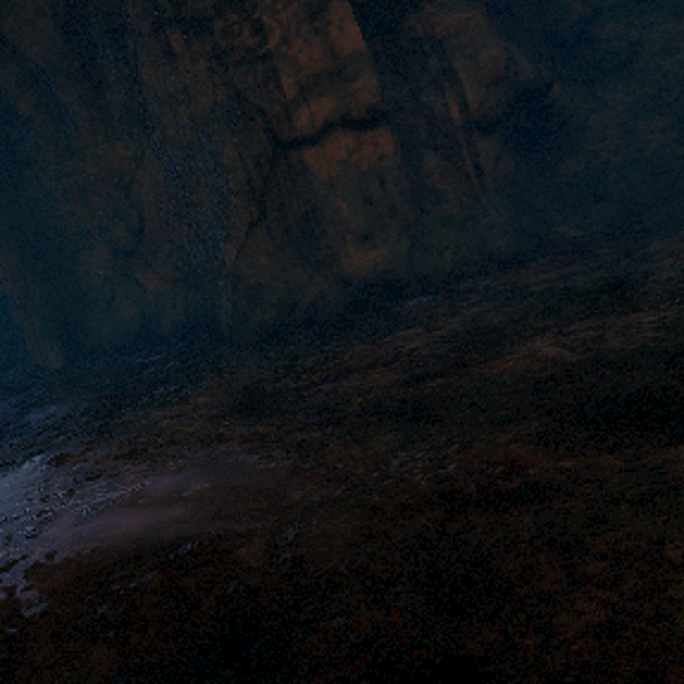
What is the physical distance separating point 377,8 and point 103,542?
696cm

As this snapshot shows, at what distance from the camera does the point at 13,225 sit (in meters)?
10.6

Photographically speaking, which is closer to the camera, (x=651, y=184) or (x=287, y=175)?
(x=287, y=175)

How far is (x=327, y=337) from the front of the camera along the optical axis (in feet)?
20.9

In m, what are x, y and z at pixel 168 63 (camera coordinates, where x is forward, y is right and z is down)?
(7.46, -1.78, -2.84)

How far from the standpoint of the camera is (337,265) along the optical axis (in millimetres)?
7048

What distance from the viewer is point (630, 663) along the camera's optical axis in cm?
162

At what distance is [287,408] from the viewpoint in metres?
4.37

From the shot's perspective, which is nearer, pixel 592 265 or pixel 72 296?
pixel 592 265

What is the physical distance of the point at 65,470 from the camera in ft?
12.8

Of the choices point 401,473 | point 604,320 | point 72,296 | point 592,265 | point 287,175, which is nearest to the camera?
point 401,473

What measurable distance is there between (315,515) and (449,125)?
5.90 m

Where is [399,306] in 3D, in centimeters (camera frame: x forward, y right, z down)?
(676, 43, -31)

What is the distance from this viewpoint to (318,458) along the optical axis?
129 inches

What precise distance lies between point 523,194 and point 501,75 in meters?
1.27

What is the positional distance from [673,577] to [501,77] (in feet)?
23.5

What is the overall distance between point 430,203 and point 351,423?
167 inches

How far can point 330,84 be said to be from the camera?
6.79 meters

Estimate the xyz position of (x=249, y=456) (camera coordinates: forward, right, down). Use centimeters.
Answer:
(352, -45, 52)

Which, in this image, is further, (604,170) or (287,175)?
(604,170)

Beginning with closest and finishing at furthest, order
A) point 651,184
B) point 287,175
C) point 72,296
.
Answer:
point 287,175, point 651,184, point 72,296

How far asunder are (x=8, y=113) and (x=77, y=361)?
390 cm

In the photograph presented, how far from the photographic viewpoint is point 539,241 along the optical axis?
7468 millimetres
